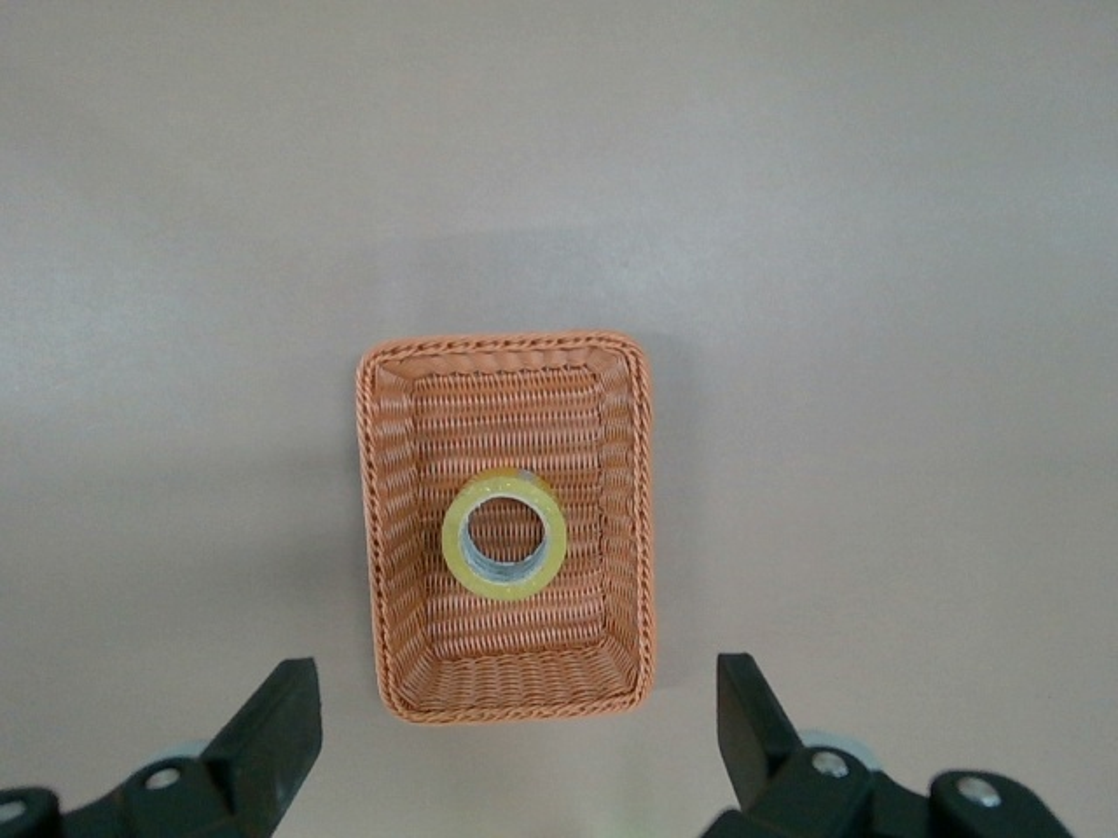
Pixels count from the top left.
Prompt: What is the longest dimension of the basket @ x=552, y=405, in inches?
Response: 13.4 in

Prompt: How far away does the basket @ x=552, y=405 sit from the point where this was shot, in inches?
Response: 24.5 in

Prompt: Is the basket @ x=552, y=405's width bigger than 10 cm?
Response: Yes

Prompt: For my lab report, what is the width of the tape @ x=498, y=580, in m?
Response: 0.109 m

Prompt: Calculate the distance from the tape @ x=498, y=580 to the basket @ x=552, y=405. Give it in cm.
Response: 16.5 cm

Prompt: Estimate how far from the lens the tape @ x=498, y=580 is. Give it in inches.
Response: 23.9 in

